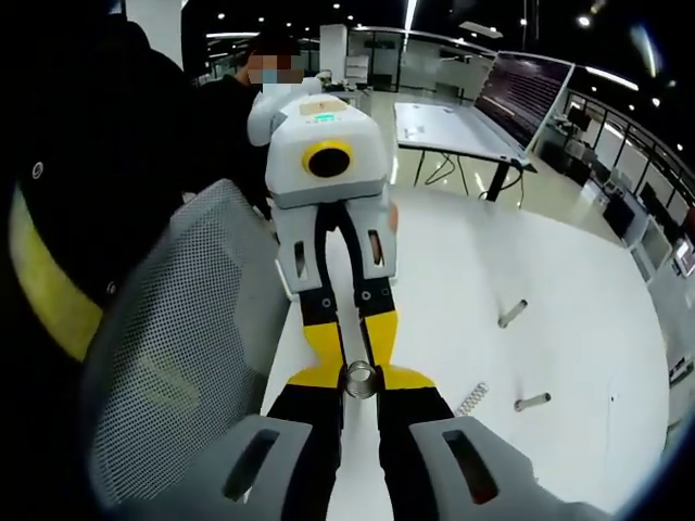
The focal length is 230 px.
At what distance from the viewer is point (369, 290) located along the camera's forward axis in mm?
142

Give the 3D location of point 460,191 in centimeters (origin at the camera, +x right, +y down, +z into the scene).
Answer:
(100.4, -71.1, 197.7)

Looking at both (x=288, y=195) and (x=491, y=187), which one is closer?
(x=288, y=195)

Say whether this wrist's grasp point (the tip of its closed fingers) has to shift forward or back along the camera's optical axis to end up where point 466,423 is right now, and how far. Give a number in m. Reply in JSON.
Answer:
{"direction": "back", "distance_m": 0.073}

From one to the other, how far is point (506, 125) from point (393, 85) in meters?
5.994

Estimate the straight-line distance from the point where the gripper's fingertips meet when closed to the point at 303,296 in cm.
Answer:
5.8

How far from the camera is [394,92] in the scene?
15.804 ft

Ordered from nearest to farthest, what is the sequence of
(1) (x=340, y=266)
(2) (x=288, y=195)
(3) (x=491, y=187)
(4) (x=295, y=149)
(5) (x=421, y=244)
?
(4) (x=295, y=149) → (2) (x=288, y=195) → (1) (x=340, y=266) → (5) (x=421, y=244) → (3) (x=491, y=187)

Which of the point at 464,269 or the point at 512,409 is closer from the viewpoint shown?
the point at 512,409

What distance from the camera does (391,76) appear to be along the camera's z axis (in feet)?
14.203

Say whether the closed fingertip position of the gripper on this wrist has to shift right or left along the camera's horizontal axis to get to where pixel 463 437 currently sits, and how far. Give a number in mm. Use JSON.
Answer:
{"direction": "right", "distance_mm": 27}

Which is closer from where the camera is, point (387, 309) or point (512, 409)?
point (387, 309)

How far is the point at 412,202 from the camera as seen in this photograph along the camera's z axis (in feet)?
1.467

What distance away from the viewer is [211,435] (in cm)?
15.5

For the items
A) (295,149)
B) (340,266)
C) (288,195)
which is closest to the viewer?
(295,149)

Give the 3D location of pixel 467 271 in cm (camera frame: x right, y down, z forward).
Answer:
(17.6, 1.0, 33.5)

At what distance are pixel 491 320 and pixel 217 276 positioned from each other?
1.146 ft

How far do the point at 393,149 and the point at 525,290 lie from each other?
2.647 meters

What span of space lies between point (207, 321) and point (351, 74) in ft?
21.487

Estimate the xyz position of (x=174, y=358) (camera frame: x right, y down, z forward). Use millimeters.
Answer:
(-166, 85, 147)

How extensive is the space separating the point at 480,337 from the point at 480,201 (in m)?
0.345

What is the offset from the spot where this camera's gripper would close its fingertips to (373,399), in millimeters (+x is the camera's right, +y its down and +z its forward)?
(14, 85, 94)

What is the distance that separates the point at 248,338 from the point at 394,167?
7.538 feet

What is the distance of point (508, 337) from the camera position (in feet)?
0.861

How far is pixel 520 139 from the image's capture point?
0.307 m

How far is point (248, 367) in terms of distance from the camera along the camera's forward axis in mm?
234

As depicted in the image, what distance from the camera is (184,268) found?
6.82 inches
